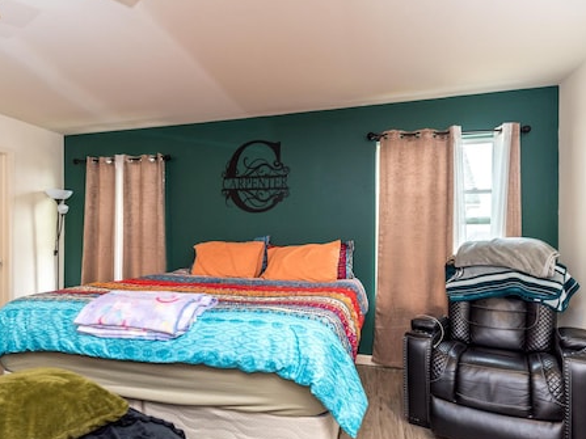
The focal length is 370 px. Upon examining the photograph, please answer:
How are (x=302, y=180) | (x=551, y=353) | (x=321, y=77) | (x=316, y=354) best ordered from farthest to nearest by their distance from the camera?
(x=302, y=180) > (x=321, y=77) > (x=551, y=353) > (x=316, y=354)

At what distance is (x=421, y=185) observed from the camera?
11.3 ft

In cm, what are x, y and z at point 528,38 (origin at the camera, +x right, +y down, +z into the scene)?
(147, -113, 254)

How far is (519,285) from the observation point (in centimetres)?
239

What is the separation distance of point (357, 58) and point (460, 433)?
2.41 metres

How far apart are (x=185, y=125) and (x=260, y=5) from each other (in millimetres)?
2334

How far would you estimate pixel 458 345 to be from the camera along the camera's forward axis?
2.25 meters

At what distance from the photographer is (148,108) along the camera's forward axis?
3.60 m

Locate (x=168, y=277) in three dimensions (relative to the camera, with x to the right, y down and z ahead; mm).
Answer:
(-1087, 504, 3141)

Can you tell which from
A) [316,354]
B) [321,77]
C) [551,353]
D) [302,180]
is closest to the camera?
[316,354]

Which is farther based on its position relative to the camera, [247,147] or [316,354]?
[247,147]

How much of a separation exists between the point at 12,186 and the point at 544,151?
202 inches

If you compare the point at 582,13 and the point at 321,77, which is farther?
the point at 321,77

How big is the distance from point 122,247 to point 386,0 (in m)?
3.51

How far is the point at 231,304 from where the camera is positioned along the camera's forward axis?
1997mm

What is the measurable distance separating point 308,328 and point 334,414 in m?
0.37

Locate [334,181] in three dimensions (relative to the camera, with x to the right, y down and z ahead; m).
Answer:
(0.40, -0.36, 3.75)

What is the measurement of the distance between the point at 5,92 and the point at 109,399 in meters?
3.45

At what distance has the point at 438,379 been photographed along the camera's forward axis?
2093 mm

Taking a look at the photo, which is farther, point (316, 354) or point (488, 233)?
point (488, 233)

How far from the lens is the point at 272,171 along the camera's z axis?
3907 millimetres

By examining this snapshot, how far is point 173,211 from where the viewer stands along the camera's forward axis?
4.15 metres

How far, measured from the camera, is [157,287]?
2552mm
